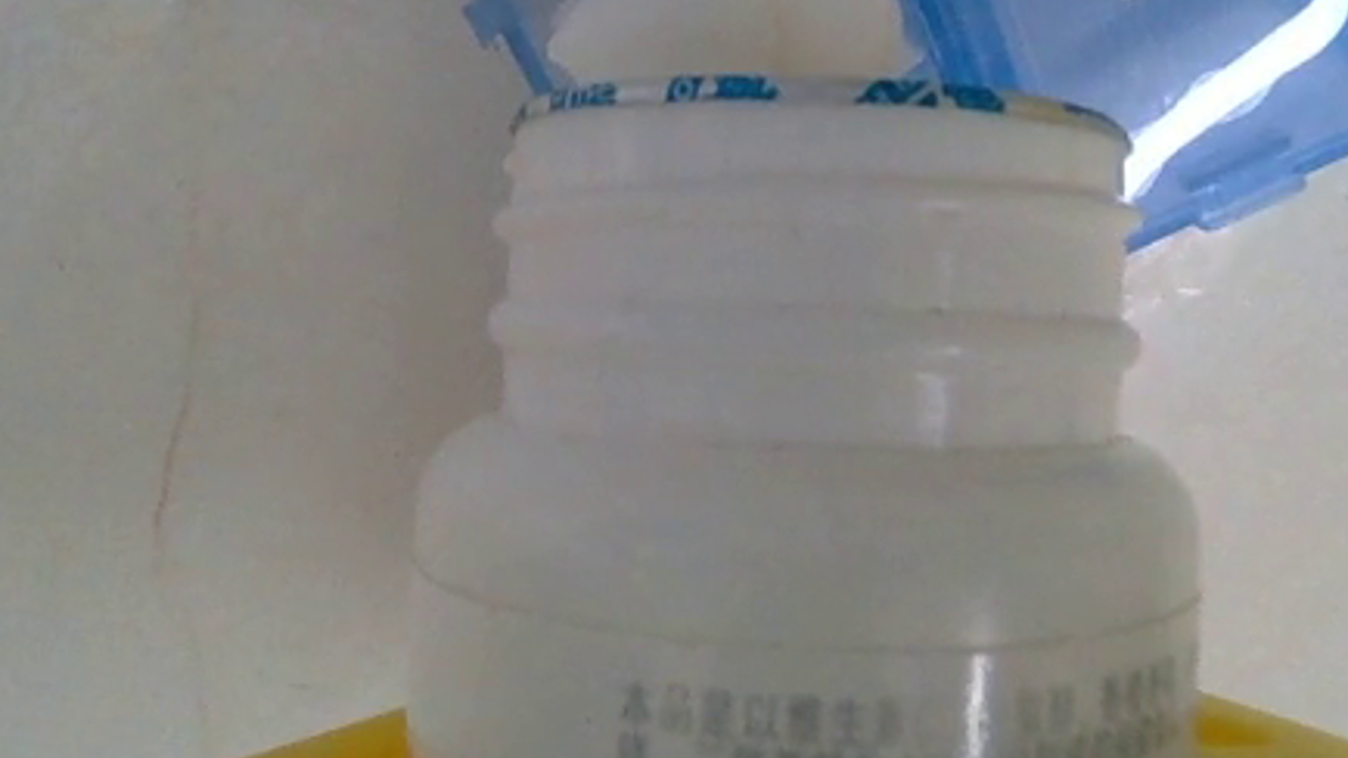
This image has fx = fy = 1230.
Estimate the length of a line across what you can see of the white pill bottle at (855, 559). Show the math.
True size ≈ 4.0 cm
Endpoints: (417, 559), (1194, 559)
Size in the image = 1194 - 417 = 777 px
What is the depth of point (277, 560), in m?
0.12
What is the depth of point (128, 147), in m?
0.10
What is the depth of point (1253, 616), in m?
0.12
